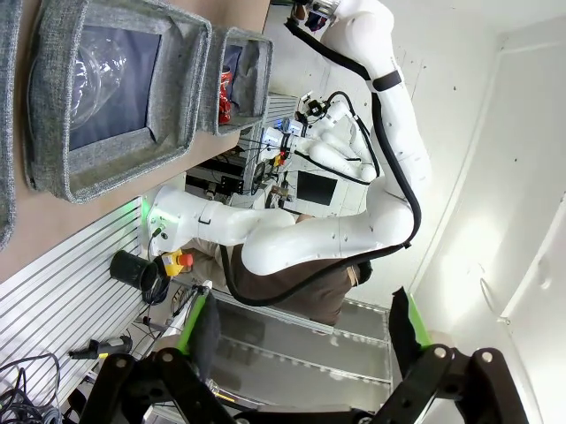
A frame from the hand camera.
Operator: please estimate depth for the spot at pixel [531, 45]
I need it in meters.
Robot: 2.026
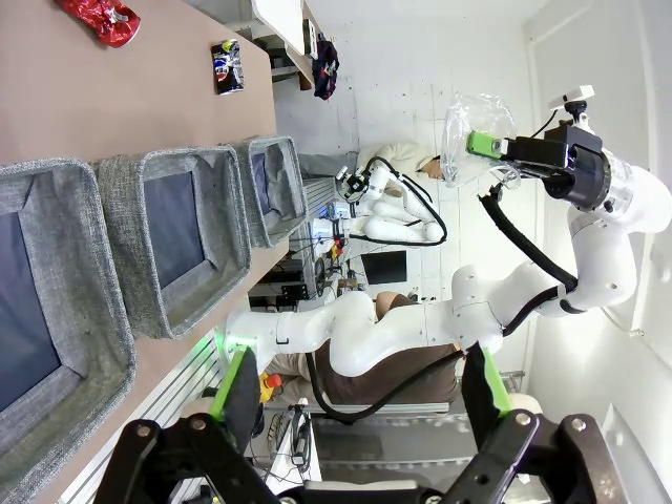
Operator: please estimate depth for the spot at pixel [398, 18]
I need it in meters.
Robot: 3.099
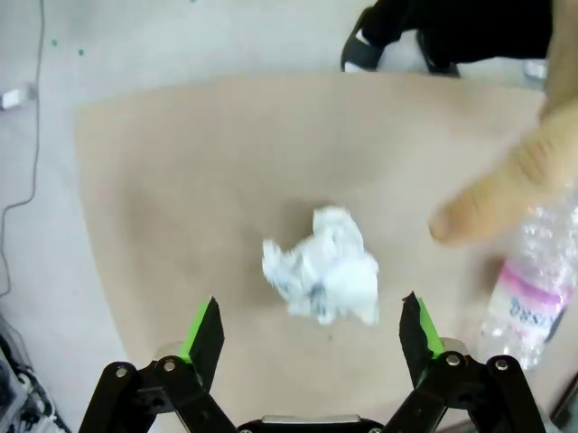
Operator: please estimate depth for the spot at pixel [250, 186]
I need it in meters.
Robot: 0.158
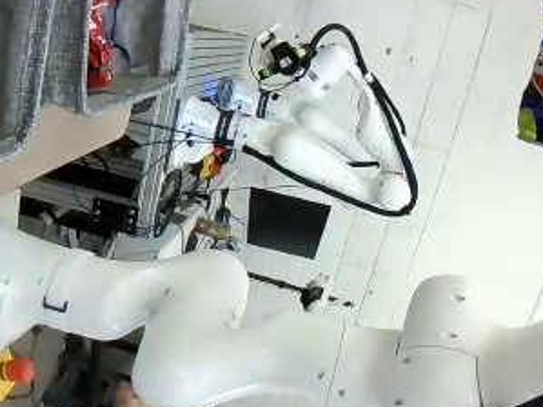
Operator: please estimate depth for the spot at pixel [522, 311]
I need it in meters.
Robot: 3.717
